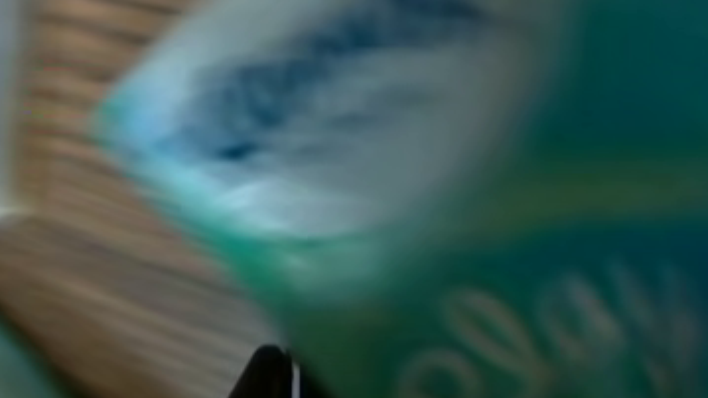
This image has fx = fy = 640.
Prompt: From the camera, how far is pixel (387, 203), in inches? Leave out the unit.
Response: 3.1

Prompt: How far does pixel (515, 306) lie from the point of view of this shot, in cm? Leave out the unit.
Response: 7.9

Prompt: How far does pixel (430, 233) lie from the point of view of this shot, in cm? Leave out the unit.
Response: 7.9

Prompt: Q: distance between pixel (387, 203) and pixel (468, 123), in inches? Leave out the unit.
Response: 0.6

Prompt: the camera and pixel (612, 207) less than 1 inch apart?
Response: No

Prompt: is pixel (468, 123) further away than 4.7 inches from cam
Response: No

